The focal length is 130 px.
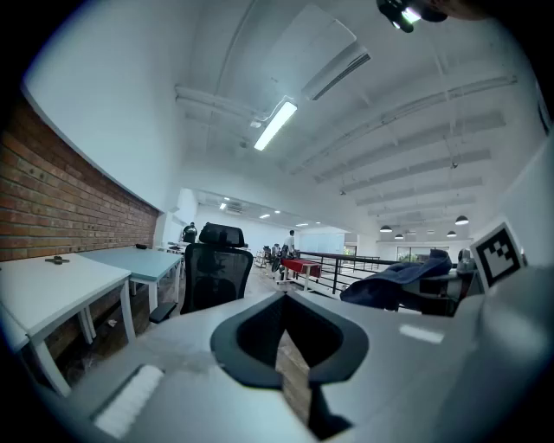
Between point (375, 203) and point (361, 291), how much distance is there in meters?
5.69

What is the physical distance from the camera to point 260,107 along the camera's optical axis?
1630 millimetres

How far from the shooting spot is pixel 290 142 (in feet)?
8.74

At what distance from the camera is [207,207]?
189.74 inches

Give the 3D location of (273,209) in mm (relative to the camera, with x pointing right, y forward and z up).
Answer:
(-218, 3515, 458)

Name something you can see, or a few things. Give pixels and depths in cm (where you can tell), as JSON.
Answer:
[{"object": "chair", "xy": [215, 272], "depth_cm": 90.1}, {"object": "cloth", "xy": [398, 282]}]

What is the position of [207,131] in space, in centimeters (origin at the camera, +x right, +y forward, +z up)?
(-151.9, 211.1, 193.4)

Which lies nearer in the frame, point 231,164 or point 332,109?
point 332,109

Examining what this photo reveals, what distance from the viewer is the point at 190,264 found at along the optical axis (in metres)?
0.84

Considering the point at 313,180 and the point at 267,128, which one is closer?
the point at 267,128

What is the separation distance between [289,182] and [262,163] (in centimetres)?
95.6

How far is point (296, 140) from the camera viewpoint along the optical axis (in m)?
2.59

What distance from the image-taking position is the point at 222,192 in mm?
2840

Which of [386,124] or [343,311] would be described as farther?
[386,124]

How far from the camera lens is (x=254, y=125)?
1.66 metres

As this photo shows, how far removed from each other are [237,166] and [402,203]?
5.90 metres

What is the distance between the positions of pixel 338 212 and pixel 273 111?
3882 millimetres

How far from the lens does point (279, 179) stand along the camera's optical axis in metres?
3.58
